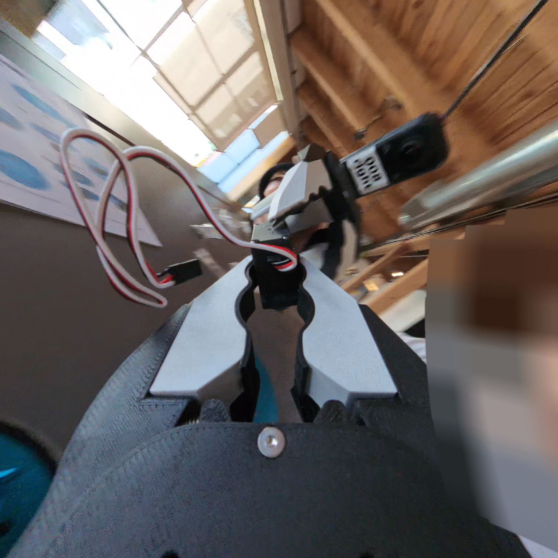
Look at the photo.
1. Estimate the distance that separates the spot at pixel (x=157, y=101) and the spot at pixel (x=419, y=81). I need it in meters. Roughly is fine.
It comes to 3.63 meters.
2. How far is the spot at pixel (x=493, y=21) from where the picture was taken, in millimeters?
It's roughly 1767 millimeters from the lens.
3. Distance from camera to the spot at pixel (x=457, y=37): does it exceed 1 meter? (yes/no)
yes
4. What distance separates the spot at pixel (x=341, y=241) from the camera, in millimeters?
About 185 millimeters.
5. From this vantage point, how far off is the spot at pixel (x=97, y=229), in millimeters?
Somewhere near 97 millimeters.
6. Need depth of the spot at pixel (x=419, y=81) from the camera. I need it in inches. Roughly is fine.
Estimated at 98 inches.
